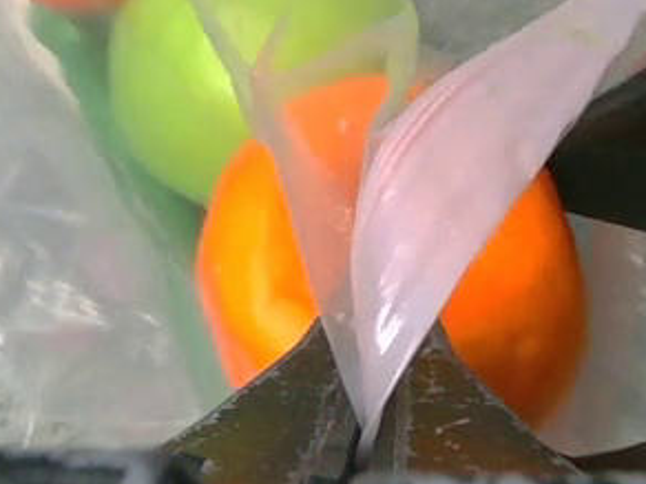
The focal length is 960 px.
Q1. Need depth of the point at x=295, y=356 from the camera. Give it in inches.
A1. 4.2 inches.

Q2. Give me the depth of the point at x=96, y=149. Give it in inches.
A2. 15.6 inches.

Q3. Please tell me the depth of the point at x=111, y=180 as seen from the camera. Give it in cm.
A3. 39.3 centimeters.

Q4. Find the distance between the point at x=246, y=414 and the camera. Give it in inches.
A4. 3.6 inches.

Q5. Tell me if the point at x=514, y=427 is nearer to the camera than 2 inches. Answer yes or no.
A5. No.

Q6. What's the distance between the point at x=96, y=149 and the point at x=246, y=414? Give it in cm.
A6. 32.0 centimeters.

